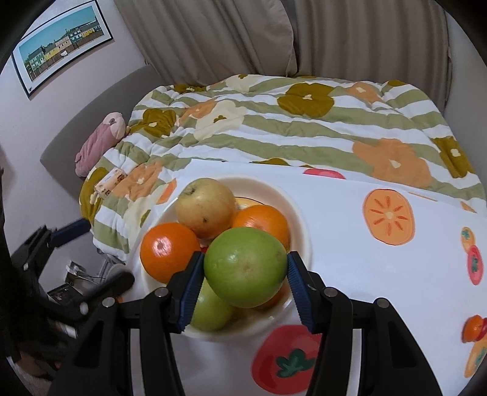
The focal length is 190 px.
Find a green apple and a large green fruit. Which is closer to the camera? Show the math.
Green apple: pixel (210, 313), depth ≈ 13.8 cm
Large green fruit: pixel (245, 266), depth ≈ 9.4 cm
Compare the depths: 9.4 < 13.8
Closer: large green fruit
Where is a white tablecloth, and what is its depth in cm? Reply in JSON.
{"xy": [365, 274], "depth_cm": 16.0}
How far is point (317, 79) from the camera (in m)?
0.80
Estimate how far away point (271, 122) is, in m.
0.64
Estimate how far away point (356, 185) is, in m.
0.23
